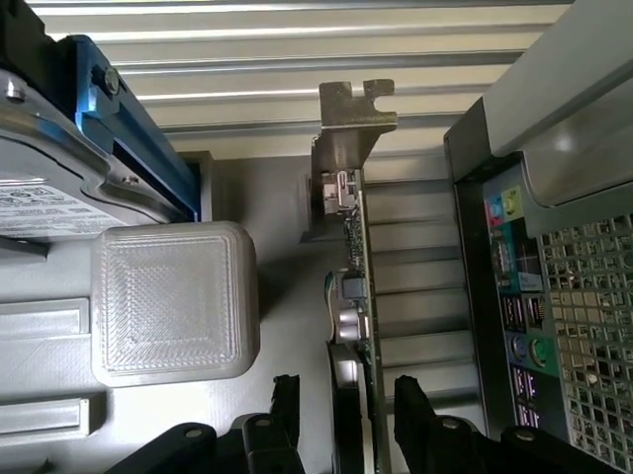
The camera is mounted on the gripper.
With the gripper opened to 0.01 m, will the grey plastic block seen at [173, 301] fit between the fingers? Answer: No
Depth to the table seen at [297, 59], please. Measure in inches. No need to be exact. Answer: I'd say 9 in.
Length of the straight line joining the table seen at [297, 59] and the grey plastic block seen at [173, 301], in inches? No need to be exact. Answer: That's roughly 8 in.
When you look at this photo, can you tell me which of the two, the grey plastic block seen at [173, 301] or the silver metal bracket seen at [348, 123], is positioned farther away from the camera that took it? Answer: The farther one is the silver metal bracket.
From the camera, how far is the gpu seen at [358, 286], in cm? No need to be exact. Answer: Roughly 14 cm.
